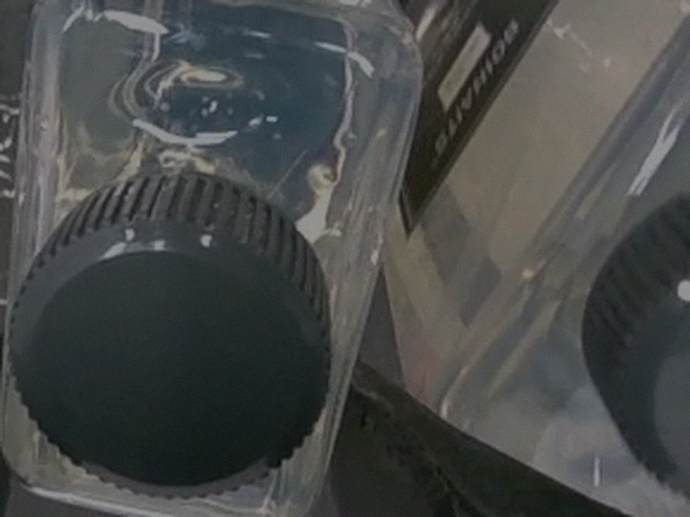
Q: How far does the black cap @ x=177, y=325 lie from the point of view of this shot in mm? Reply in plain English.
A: Roughly 95 mm.
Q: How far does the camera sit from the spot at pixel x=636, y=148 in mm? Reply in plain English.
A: The spot at pixel x=636, y=148 sits about 108 mm away.
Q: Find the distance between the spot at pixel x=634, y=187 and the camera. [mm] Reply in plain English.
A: Depth: 109 mm.
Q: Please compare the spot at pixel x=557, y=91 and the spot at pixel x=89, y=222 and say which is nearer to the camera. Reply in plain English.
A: Looks like the spot at pixel x=89, y=222.
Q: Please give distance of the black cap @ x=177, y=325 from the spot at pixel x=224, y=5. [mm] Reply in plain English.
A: My estimate is 35 mm.
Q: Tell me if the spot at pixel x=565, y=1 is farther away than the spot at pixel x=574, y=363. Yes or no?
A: yes
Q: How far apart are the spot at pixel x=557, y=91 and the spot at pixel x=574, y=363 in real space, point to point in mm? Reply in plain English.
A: Estimated: 37 mm.
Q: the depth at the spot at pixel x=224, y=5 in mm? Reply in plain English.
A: Estimated at 101 mm.
